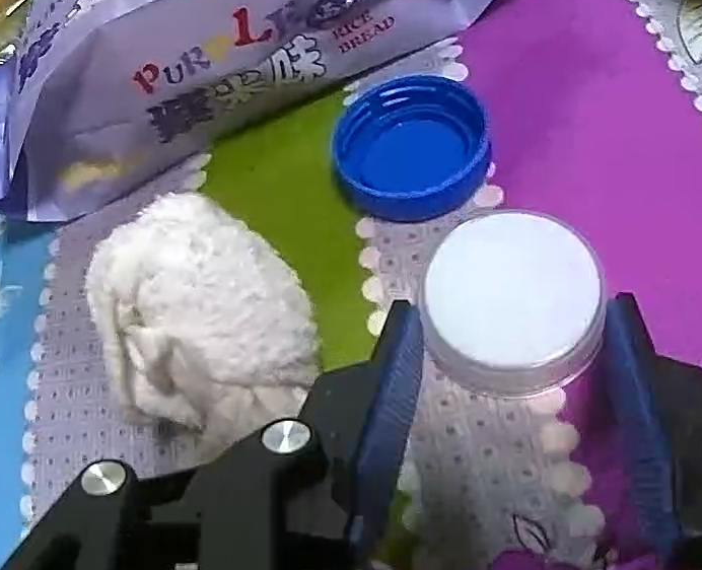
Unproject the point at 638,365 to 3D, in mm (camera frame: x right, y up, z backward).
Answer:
(43, -14, -89)

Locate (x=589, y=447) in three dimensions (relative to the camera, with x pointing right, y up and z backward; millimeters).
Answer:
(45, -33, -113)

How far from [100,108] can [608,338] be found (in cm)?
14.2

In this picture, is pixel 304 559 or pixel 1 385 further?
pixel 1 385

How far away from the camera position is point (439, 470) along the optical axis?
12.1 centimetres

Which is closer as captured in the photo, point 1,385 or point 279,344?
point 279,344

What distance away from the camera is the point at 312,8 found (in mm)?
157

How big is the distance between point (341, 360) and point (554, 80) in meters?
0.098

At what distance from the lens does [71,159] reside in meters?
0.173

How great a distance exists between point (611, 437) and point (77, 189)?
0.533 ft

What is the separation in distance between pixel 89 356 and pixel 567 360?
12.2 centimetres

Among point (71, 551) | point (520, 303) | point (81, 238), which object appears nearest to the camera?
point (71, 551)

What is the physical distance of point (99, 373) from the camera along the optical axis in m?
0.156

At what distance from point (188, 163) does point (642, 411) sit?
0.148m

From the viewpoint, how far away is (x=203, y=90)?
16.4cm

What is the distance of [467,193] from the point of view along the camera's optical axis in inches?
5.81

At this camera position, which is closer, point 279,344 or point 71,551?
point 71,551

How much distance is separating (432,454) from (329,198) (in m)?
0.073

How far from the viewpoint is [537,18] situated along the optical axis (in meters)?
0.177

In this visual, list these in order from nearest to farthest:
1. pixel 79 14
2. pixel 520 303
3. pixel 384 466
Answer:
pixel 384 466, pixel 520 303, pixel 79 14

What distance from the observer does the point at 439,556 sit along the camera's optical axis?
11.2cm

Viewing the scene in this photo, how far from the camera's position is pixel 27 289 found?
179 millimetres

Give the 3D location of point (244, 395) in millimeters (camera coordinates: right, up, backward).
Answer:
(-20, -20, -113)
